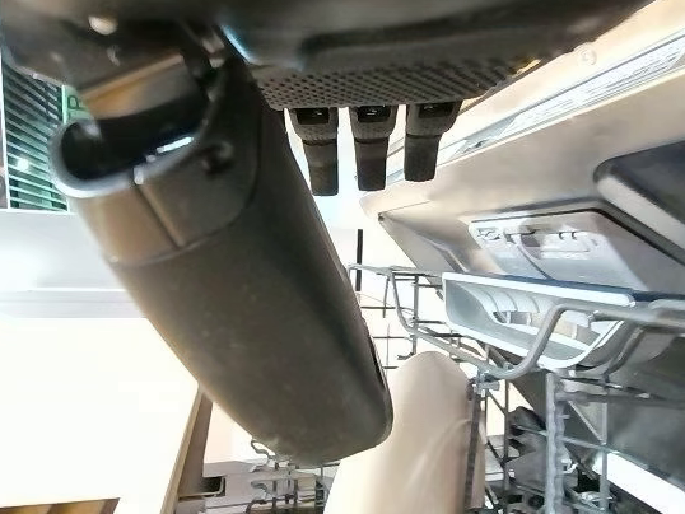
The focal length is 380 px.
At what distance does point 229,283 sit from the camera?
0.062m

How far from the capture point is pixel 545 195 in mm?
201

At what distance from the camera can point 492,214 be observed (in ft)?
0.805

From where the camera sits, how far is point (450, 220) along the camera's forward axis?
29.1 cm

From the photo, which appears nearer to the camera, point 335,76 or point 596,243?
point 335,76

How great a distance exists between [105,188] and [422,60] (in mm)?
51

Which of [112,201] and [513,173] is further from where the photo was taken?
[513,173]

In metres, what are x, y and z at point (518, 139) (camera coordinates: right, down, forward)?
(0.083, -0.055, 0.184)

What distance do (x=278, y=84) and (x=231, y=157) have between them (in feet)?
0.082

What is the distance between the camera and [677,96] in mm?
128

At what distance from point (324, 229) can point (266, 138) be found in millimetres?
23

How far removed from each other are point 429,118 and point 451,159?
12.3 centimetres

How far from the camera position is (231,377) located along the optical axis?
2.93 inches

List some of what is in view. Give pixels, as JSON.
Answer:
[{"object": "cream plate", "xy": [406, 467]}]

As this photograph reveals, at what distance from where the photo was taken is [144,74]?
5.2 centimetres

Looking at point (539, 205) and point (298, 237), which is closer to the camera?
point (298, 237)

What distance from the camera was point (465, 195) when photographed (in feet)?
0.818

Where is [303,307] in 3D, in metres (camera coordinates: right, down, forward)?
(-0.007, 0.009, 0.072)
